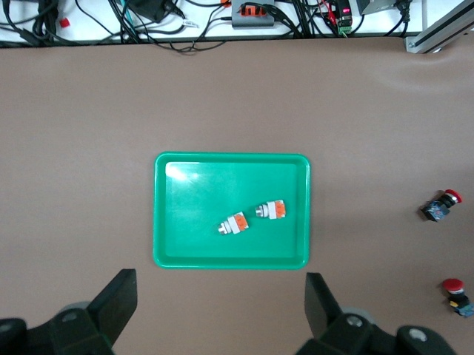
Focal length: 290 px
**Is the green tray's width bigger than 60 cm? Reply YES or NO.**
NO

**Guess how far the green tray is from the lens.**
roughly 64.2 cm

